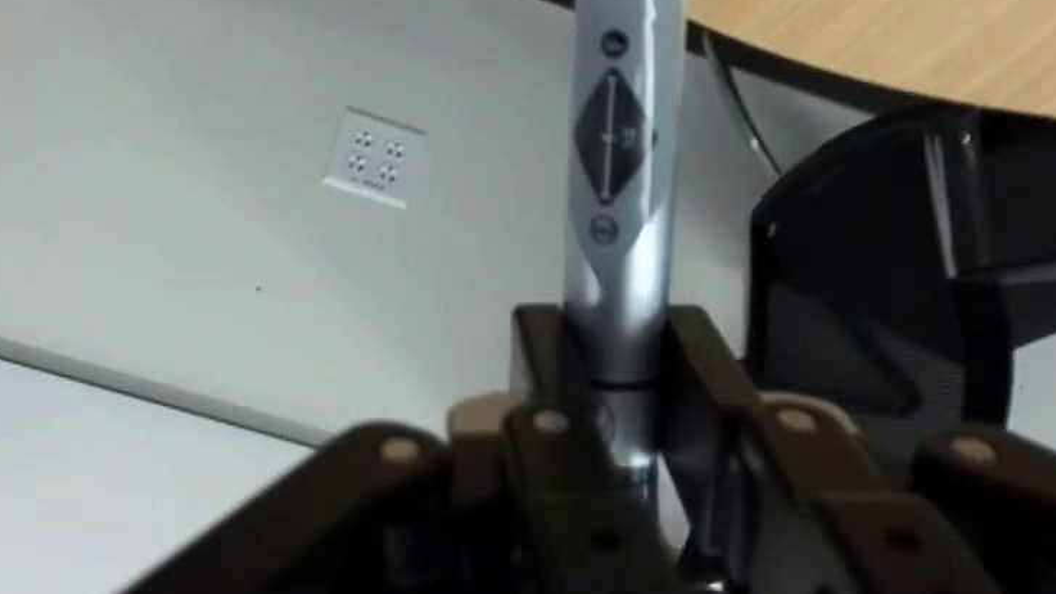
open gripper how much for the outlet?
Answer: 11.6 centimetres
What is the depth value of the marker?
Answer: 14.6 centimetres
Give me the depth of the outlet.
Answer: 139.2 centimetres
